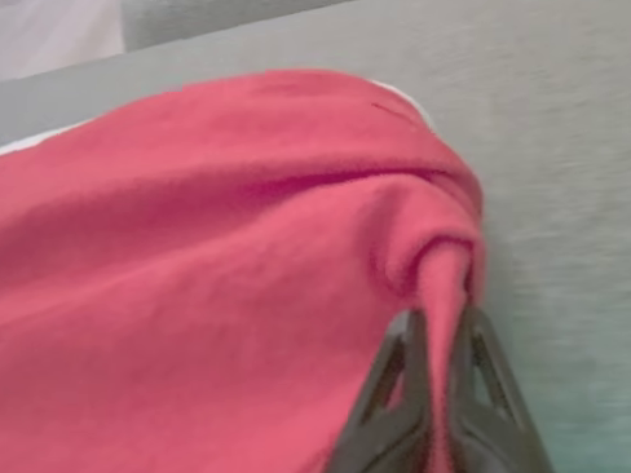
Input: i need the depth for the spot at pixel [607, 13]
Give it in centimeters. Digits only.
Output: 21.1
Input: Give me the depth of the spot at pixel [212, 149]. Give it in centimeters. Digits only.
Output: 14.1
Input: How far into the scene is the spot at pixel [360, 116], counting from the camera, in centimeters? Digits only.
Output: 13.5
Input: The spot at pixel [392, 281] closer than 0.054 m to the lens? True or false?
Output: False
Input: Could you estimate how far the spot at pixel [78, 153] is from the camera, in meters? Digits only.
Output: 0.155
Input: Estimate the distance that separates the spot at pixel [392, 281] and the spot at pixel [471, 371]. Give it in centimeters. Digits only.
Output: 3.0
